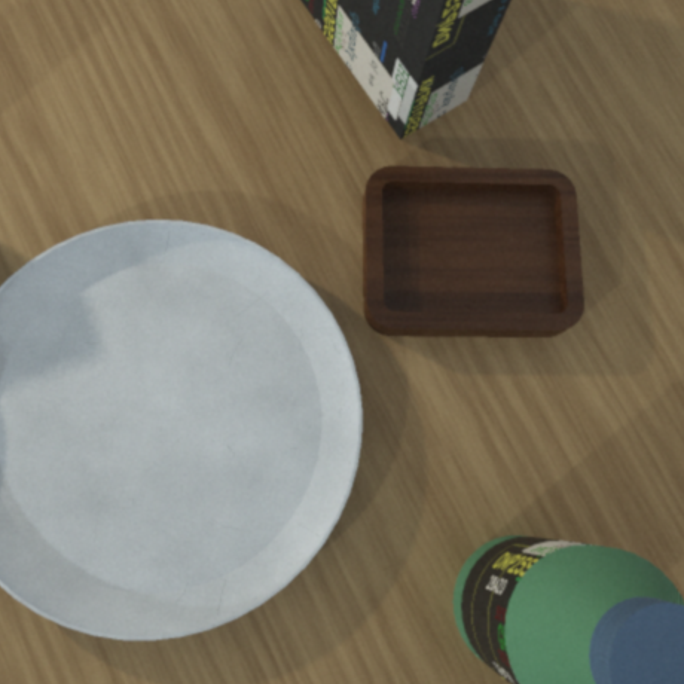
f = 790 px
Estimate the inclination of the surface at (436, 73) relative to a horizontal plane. 90 degrees
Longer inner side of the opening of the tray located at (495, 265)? 3.0 inches
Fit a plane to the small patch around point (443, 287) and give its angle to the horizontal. 0 degrees
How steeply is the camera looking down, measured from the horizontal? 78 degrees
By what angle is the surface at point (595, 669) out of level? 88 degrees
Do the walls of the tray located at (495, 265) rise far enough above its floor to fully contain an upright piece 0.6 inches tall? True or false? false
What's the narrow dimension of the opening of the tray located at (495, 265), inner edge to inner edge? 2.2 inches
